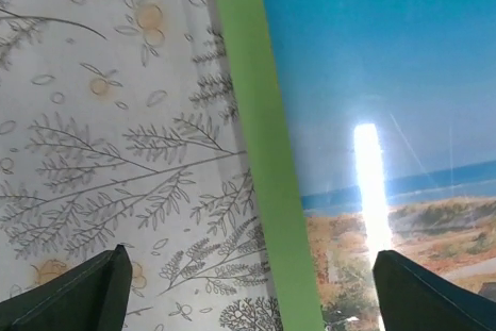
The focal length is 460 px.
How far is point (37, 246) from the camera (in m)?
0.247
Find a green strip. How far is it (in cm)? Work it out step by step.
Position in the image: (274, 143)
Edge pixels: (258, 194), (297, 186)
Size in the image = sqrt((297 - 258)**2 + (194 - 186)**2) = 40 px
Actual size ~ 2.0 cm
Depth = focal length * actual size / size in the image = 460 * 2.0 / 40 = 23.0 cm
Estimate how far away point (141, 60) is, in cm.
22.6
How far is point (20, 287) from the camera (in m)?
0.252
